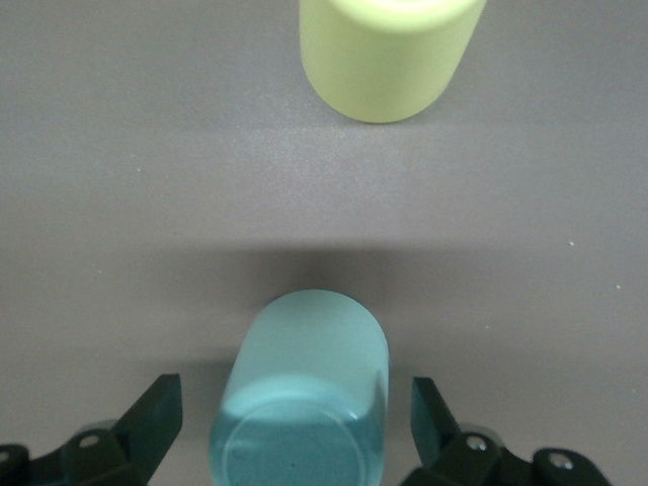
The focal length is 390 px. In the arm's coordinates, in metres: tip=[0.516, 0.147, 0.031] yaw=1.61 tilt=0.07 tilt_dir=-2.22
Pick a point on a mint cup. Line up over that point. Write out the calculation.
Mint cup: at (304, 390)
Where the gripper would land: (300, 387)
Offset right in the picture ≈ 0.007 m
Offset up in the picture ≈ 0.020 m
Picture right, in the arm's axes = (cos(yaw), sin(yaw)) = (cos(1.61), sin(1.61)) = (-0.039, 0.999)
Picture up, in the arm's axes = (-sin(yaw), cos(yaw)) = (-0.999, -0.039)
Move = offset right · picture right + offset up · picture up = 0.007 · (-0.039, 0.999) + 0.020 · (-0.999, -0.039) = (-0.020, 0.006) m
Goal = tip + move = (0.516, 0.147) + (-0.020, 0.006) = (0.496, 0.153) m
Distance to move = √((-0.020)² + 0.006²) = 0.021 m
Lined up before the move (within 0.02 m)? 0.021 ≥ 0.02, so no
